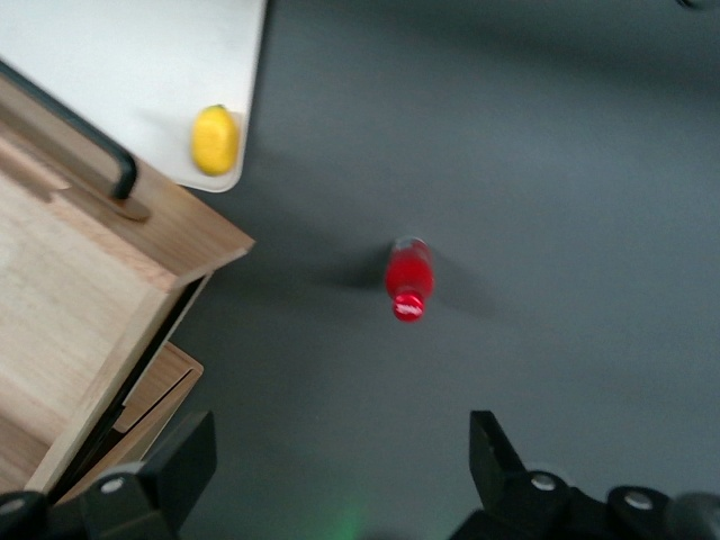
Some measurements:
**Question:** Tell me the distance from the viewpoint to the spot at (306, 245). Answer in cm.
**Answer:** 58.1cm or so.

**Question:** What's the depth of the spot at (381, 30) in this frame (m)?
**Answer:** Roughly 0.501m from the viewpoint.

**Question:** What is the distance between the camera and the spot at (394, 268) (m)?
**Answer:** I'd estimate 0.465m.

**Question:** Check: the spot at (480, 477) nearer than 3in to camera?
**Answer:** Nope.

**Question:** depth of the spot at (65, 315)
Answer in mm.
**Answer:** Its depth is about 394mm.

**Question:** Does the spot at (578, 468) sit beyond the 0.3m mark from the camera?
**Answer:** Yep.

